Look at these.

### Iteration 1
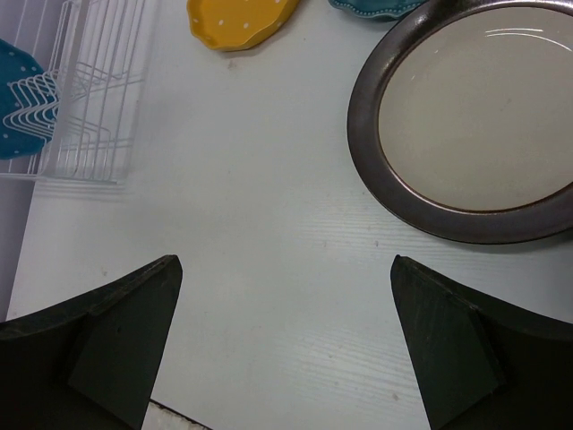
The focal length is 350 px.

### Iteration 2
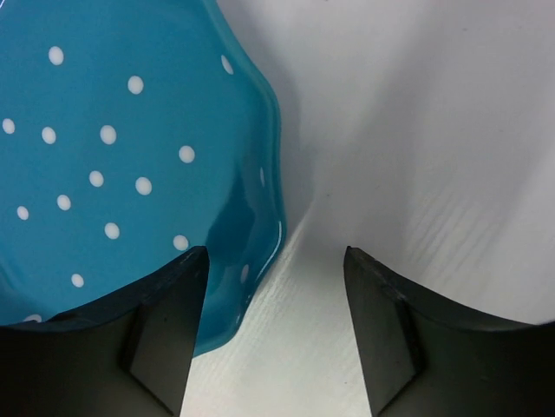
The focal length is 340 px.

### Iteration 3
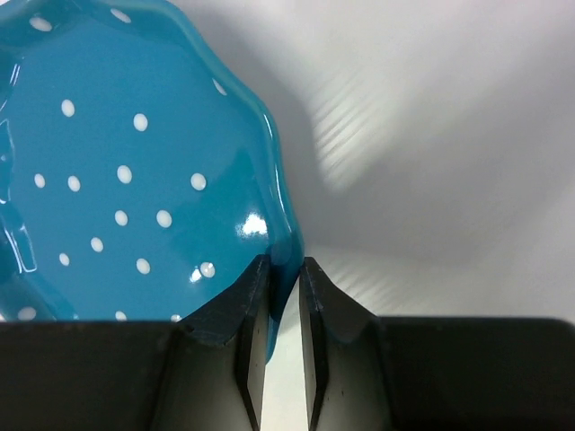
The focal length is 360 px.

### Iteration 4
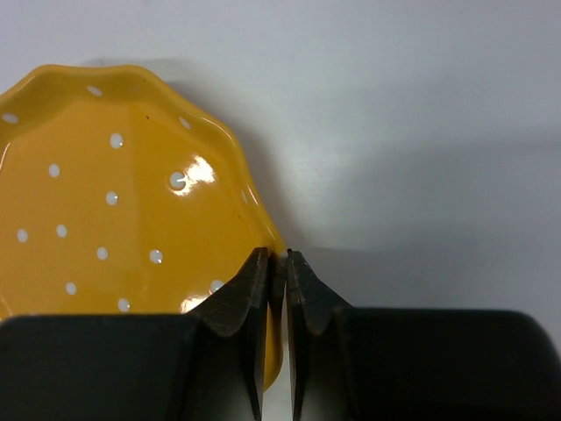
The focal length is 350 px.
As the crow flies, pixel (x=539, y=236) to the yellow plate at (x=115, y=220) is 187 mm.
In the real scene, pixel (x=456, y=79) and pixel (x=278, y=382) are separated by 156 mm, point to point.
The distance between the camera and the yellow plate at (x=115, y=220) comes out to 169 mm.
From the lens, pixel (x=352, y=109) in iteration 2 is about 133 mm away.
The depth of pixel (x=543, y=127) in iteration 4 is 134 mm.
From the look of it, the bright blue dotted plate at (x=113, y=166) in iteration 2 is 156 mm from the camera.
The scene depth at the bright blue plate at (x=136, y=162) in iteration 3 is 154 mm.
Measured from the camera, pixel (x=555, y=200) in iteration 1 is 244 mm away.
